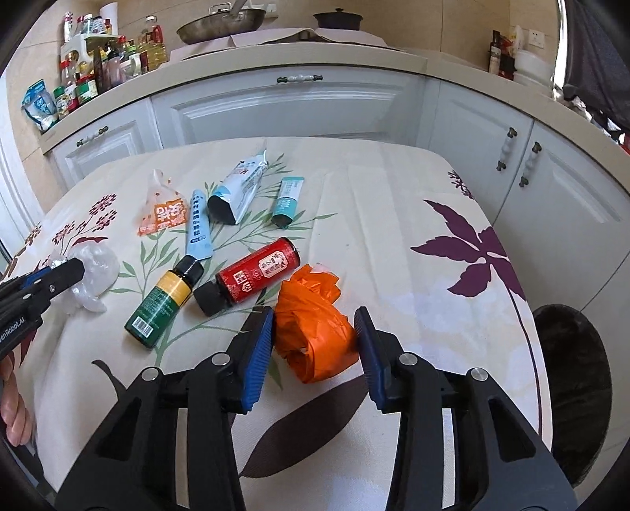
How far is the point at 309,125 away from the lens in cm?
61.8

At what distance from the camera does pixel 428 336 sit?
13.1cm

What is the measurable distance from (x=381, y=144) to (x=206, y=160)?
0.866 feet

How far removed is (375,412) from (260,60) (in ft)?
2.170

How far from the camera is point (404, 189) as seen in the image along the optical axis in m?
0.245

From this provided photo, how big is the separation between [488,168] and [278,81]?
0.577 meters

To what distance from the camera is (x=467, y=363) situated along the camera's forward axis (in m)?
0.116

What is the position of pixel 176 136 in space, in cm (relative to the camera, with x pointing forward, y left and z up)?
(52.2, 37.3, 31.4)

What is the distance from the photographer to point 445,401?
0.061 m

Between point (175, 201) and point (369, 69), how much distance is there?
627 mm

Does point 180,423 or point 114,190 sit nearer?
point 180,423

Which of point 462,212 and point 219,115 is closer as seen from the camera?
point 462,212

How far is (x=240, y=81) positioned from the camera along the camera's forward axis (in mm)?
471

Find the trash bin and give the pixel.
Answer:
(571, 393)

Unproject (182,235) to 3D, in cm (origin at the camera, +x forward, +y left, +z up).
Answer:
(19.5, 12.0, 1.6)

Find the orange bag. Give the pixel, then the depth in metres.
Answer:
(315,334), 0.092 metres

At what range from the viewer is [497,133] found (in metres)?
0.417

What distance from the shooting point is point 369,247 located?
18.4cm

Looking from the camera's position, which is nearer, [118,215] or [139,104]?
[118,215]
